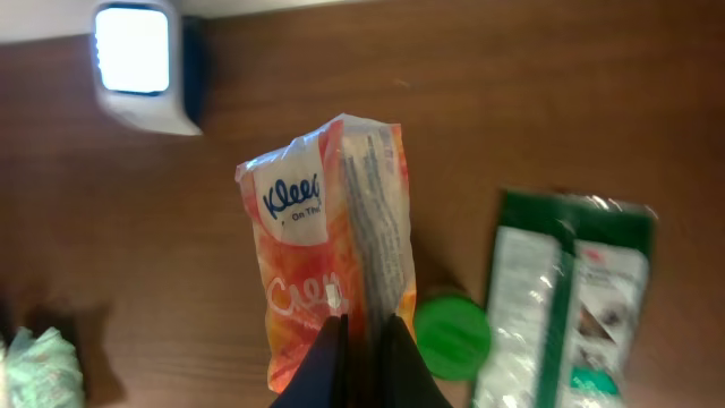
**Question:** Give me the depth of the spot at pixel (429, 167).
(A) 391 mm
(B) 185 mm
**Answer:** (A) 391 mm

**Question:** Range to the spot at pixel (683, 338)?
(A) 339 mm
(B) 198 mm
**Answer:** (A) 339 mm

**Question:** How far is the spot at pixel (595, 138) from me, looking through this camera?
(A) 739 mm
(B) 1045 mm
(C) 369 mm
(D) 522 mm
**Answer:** (C) 369 mm

